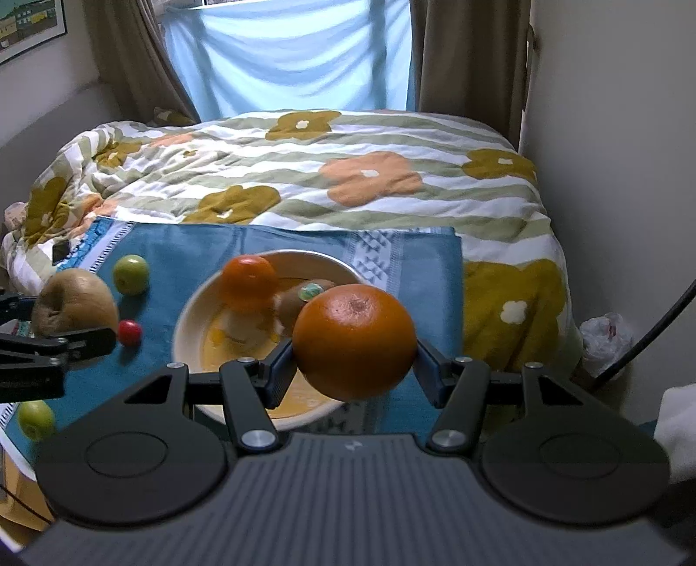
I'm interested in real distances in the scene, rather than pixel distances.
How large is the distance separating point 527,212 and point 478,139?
48.9 centimetres

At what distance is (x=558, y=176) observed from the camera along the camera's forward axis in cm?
89.9

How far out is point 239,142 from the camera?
1124 mm

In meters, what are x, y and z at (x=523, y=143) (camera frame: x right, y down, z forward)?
(0.738, -0.534, 1.177)

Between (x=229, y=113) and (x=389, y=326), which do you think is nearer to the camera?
(x=389, y=326)

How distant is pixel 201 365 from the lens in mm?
282

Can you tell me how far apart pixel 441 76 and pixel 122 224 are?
1287 millimetres

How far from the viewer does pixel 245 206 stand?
2.668 feet

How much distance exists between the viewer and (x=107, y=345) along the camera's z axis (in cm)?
14.5

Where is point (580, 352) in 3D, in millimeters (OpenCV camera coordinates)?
(492, 182, 552)

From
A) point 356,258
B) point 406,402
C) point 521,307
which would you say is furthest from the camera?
point 521,307

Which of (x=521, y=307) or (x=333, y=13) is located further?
(x=333, y=13)

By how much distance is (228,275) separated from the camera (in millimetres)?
309

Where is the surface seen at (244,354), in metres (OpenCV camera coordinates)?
(-0.104, 0.084, 0.296)

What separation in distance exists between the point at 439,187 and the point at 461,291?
1.821ft

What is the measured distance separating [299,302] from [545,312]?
0.461 m

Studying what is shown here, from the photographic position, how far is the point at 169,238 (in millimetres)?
442

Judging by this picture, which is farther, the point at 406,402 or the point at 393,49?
the point at 393,49

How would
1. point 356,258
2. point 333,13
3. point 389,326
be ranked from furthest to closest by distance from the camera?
1. point 333,13
2. point 356,258
3. point 389,326

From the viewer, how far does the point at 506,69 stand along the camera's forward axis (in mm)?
1070

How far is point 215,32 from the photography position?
1232 millimetres

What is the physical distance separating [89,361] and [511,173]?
0.968 metres

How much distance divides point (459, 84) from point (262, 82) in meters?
0.969
